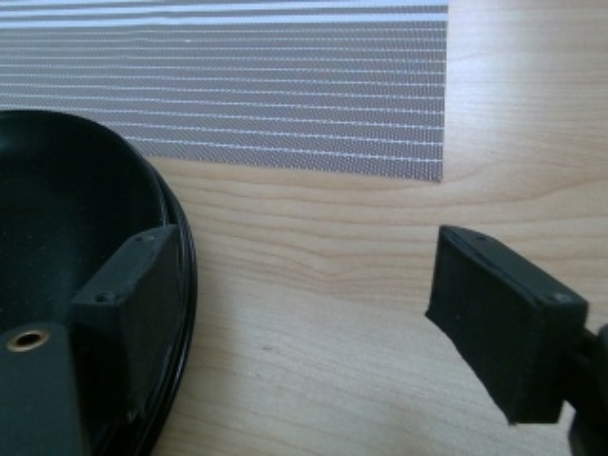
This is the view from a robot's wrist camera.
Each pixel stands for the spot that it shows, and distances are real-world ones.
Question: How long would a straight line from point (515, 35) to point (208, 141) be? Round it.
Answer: Estimated: 20 cm.

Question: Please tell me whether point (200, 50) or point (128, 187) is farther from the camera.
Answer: It's point (200, 50).

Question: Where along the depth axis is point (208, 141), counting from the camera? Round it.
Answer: 23 cm from the camera.

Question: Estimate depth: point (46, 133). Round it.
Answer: Estimated at 19 cm.

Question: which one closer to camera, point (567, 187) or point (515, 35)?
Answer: Pretty sure it's point (567, 187).

